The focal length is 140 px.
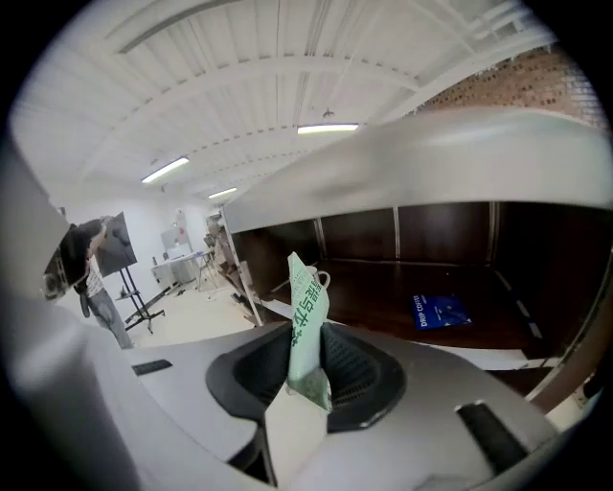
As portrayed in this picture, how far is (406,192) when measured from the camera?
4.05 inches

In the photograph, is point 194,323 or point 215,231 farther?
point 194,323

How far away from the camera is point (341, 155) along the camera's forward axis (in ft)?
0.41

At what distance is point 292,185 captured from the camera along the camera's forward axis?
0.579ft

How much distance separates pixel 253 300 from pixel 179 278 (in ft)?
14.51

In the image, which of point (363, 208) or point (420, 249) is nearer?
point (363, 208)

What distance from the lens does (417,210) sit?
443 millimetres

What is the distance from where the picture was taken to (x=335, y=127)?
2202 millimetres

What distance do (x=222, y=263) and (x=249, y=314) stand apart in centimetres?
24.8

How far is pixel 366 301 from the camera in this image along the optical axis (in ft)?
1.16

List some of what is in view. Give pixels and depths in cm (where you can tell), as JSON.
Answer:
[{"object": "green packet", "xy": [307, 322]}, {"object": "blue packet", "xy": [438, 312], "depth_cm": 22.9}]

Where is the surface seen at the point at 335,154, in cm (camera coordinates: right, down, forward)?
(2.6, -9.1, 12.8)

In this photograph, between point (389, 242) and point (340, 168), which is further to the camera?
point (389, 242)

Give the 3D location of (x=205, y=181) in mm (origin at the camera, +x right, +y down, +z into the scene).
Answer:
(-3408, -2127, 3915)

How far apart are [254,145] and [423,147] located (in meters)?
3.80

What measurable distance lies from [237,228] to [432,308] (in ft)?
1.64

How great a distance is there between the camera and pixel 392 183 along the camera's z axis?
4.23 inches

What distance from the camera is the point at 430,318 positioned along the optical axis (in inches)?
8.74
